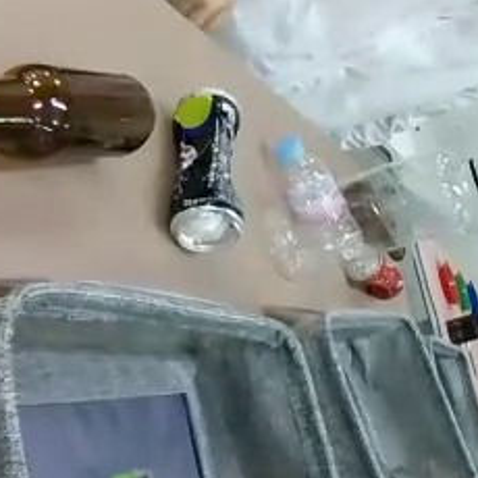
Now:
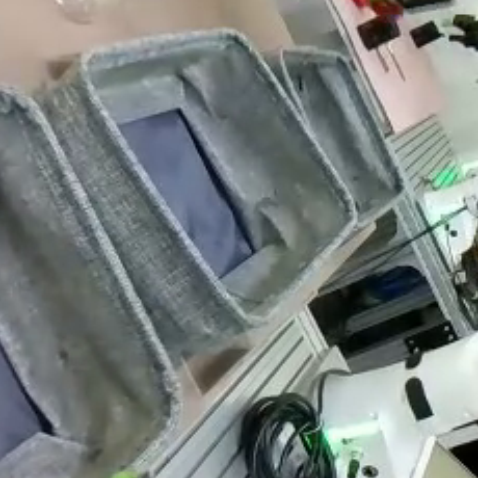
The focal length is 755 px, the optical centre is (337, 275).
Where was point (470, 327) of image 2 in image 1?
out of view
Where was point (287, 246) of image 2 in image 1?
out of view
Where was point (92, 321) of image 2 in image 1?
out of view
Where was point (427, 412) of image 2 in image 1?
out of view
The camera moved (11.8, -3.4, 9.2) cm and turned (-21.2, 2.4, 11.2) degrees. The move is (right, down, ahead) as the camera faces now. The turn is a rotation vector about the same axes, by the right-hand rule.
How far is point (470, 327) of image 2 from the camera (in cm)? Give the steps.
In image 1: out of view, so can't triangulate
Estimated depth: about 211.4 cm
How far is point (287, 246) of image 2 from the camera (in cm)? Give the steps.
In image 1: out of view, so can't triangulate
Estimated depth: about 75.1 cm
